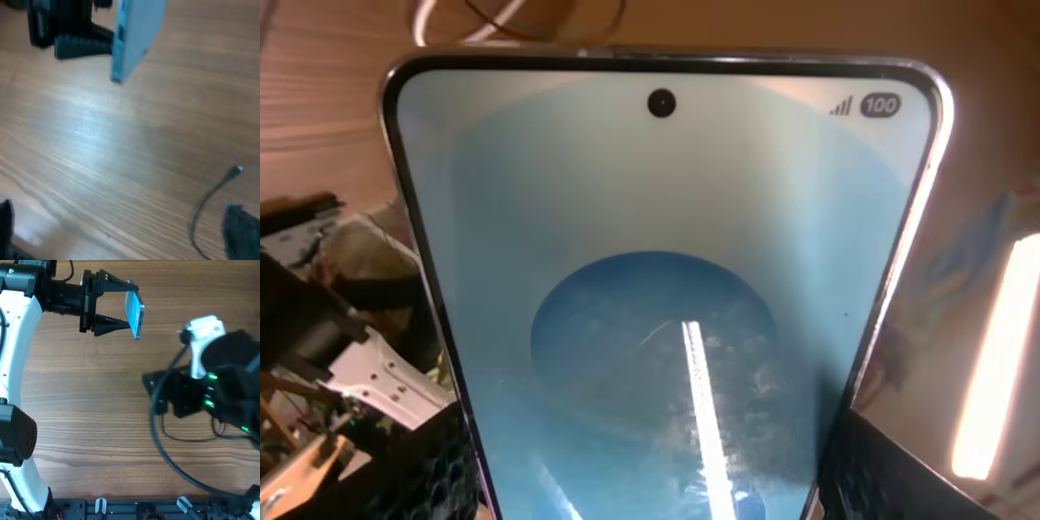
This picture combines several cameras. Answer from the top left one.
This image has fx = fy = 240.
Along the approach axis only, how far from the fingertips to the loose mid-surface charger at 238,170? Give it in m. 0.290 m
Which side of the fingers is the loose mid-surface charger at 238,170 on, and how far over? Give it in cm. right 21.9 cm
